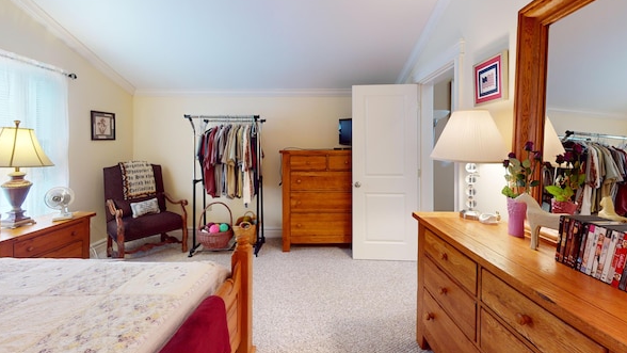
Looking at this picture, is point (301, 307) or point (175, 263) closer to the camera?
point (175, 263)

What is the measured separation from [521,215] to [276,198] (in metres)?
3.05

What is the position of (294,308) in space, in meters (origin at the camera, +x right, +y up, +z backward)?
(-0.14, -0.98, -2.18)

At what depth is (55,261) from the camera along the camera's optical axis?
4.73 ft

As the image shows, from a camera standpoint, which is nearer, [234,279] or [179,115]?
[234,279]

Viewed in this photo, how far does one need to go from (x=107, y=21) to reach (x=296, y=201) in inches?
96.9

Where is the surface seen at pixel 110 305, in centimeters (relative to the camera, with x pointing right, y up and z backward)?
(-68, -43, -99)

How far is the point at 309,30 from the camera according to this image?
2.71 meters

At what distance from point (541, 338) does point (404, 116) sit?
8.02 feet

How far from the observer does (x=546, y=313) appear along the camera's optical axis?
81 cm

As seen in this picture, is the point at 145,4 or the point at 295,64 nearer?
the point at 145,4

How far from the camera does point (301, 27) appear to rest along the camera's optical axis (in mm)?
2671

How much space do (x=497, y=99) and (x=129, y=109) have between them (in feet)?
13.3

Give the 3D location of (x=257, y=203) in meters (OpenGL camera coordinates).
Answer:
(-0.70, -0.34, -3.70)

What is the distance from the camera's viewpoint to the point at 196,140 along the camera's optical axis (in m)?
3.85

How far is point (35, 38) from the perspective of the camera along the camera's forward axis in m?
2.56

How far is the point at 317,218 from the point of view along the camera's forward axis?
134 inches

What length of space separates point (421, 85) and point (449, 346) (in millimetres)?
2394

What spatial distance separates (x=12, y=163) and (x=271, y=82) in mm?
2462

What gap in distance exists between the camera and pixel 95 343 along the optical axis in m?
0.80

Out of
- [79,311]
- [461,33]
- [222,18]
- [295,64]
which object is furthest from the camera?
[295,64]

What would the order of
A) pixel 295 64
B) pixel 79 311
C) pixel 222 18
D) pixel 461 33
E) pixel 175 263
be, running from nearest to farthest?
1. pixel 79 311
2. pixel 175 263
3. pixel 461 33
4. pixel 222 18
5. pixel 295 64

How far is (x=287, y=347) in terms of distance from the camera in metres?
1.76
